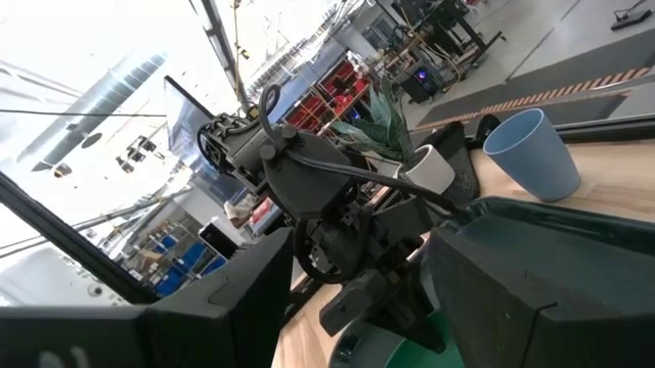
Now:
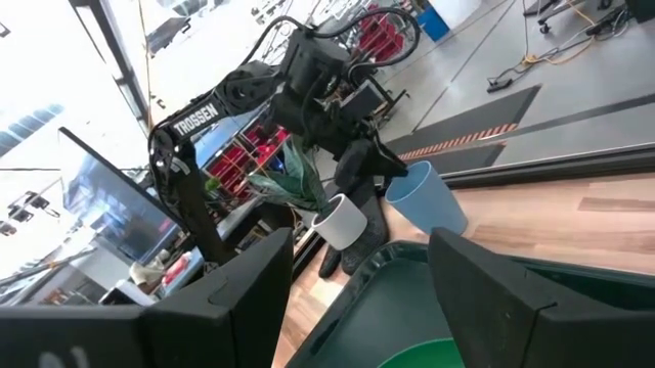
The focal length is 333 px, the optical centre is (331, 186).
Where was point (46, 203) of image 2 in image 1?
[154, 147]
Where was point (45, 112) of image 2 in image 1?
[150, 65]
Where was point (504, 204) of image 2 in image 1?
[633, 162]
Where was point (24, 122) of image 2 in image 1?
[134, 73]
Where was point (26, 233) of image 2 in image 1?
[140, 172]
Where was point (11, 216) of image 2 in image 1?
[129, 156]
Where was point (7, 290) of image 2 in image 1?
[130, 217]
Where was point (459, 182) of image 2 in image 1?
[572, 135]
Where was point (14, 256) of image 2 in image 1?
[133, 190]
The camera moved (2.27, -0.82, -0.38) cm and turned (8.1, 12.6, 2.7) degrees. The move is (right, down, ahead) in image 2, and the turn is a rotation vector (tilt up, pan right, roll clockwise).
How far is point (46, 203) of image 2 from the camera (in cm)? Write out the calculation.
In image 1: (154, 147)
Lens distortion: small
With the camera's turn undone = (154, 147) rotated by (-8.1, -12.6, -2.7) degrees = (46, 204)
Parallax in y = 204 - 203 = 1 px, too small to triangulate
Depth ≈ 377.1 cm
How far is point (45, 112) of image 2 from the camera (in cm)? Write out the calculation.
In image 1: (150, 65)
Lens distortion: small
With the camera's turn undone = (150, 65) rotated by (-8.1, -12.6, -2.7) degrees = (46, 112)
Parallax in x = 46 - 45 = 1 px, too small to triangulate
Depth ≈ 368.4 cm
